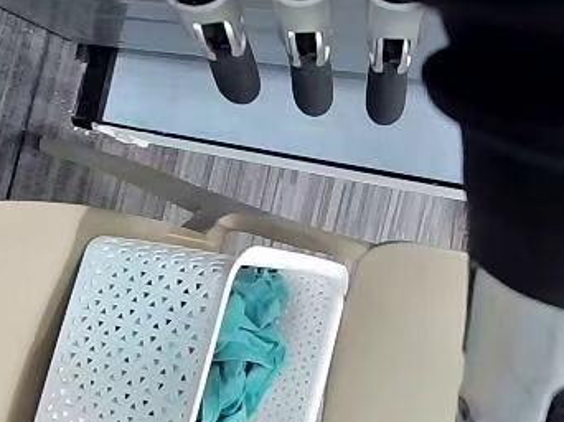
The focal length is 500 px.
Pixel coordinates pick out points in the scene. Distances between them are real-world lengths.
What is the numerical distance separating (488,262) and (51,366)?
355 mm

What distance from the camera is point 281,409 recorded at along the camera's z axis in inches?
19.93

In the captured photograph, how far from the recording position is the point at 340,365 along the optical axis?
51.2 cm

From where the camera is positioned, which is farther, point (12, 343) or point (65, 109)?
point (65, 109)

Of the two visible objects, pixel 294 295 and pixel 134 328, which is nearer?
pixel 134 328

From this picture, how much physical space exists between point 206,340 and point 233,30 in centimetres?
21.9

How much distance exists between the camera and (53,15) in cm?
68.8

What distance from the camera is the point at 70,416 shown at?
1.150ft

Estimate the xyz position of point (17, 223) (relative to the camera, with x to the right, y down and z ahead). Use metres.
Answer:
(-0.157, 0.008, 0.334)

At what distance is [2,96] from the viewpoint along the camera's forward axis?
0.740 m

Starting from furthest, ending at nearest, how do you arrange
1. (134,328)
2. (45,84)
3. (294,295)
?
(45,84)
(294,295)
(134,328)

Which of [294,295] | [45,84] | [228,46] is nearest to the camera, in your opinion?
[228,46]

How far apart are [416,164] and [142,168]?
13.03 inches

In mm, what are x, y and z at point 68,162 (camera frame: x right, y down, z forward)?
(-320, -74, 835)

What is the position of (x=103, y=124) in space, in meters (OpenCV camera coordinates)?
(-0.265, -0.131, 0.821)

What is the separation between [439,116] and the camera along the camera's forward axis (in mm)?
562

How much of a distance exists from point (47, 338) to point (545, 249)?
0.367 m

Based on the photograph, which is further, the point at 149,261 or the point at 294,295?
the point at 294,295

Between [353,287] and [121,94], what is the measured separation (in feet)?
1.683

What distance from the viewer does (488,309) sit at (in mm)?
85

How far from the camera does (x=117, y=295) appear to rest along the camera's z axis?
0.358 meters

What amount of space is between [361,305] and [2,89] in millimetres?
569

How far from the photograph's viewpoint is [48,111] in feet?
2.611
